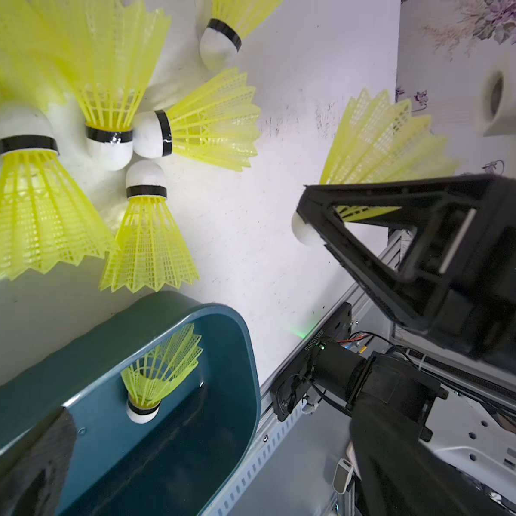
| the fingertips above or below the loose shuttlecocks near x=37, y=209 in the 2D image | below |
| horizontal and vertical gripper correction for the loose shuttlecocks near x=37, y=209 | 3.2 inches left, 1.8 inches up |
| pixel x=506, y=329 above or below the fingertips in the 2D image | above |
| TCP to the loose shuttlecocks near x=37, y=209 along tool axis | 2.5 inches |
